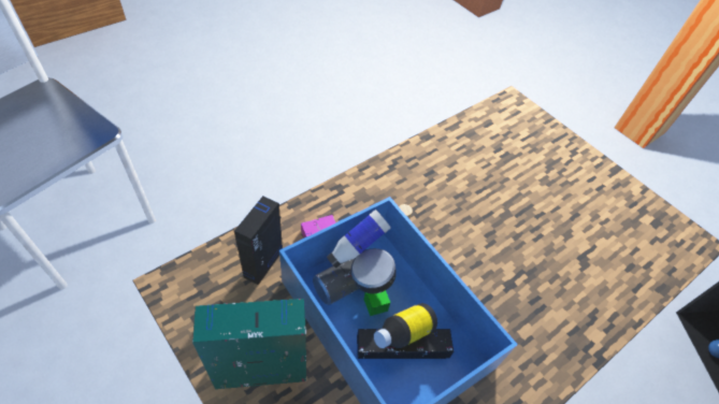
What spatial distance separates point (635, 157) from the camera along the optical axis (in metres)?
2.355

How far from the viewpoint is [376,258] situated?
3.093ft

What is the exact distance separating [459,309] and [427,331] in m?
0.103

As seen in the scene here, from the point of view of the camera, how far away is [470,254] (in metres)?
1.103

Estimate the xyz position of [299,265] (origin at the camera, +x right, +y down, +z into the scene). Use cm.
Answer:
(-12.3, 13.2, 100.1)

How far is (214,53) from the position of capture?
257.5 cm

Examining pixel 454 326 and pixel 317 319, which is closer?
pixel 317 319

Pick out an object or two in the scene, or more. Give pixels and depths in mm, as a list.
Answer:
- can [373, 271]: 927 mm
- box [259, 240]: 915 mm
- bottle [406, 327]: 855 mm

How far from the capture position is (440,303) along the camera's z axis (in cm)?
101.5

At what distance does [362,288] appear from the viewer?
92.7cm

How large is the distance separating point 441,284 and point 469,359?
0.154 m

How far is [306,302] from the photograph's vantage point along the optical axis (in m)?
0.909

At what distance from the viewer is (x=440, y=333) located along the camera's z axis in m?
0.935

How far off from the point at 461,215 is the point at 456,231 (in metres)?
0.051

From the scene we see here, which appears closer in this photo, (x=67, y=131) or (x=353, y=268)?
(x=353, y=268)

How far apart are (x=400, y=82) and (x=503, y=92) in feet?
3.758

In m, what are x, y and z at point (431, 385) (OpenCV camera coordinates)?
(0.135, 0.343, 0.907)
